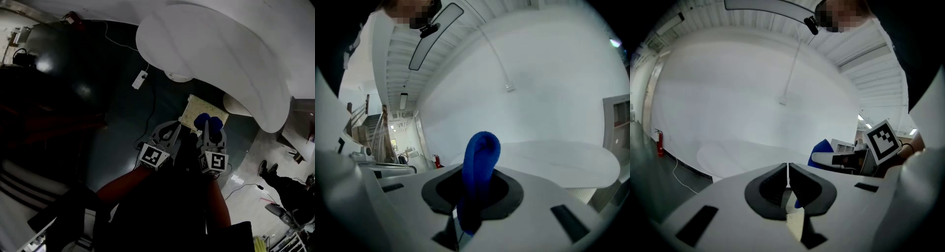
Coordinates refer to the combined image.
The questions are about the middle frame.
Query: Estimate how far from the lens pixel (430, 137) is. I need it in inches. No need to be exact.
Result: About 86 inches from the camera.
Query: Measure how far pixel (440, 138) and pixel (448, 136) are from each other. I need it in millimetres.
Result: Approximately 378 millimetres.
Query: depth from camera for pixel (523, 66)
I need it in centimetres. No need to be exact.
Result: Its depth is about 52 centimetres.
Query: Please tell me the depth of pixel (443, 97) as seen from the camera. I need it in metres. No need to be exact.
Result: It's about 1.41 metres away.
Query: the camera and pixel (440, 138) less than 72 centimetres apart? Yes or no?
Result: no
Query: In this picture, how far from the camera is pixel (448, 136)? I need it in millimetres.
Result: That's 1489 millimetres.
